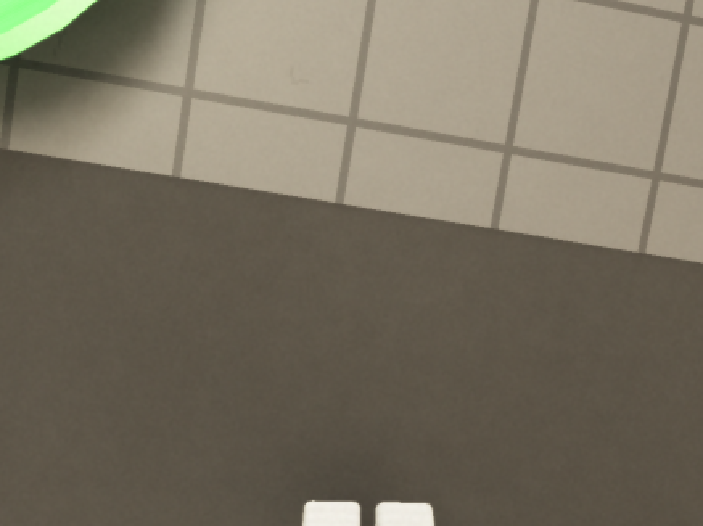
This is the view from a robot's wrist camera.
Estimate the camera's range to the spot at pixel [488, 71]. (in cm) Tell me briefly. Answer: About 12.8 cm from the camera.
Checking: how far is the spot at pixel [488, 71] from the spot at pixel [448, 86] in cm? Tell me briefly. Answer: That's roughly 0.7 cm.
Distance, the spot at pixel [290, 369] to the spot at pixel [296, 250] in cm? Tell me briefly. Answer: They're about 2.0 cm apart.
How far is the spot at pixel [448, 86] from where the picture was taken in cm? Tell me briefly. Answer: Somewhere near 12.7 cm.
What distance is the spot at pixel [180, 364] from the camera at in cm? Tell me briefly. Answer: 12.6 cm, roughly.
How far does the spot at pixel [201, 293] lie from the point of view of this shot in cm? Tell me briefly. Answer: About 12.5 cm.
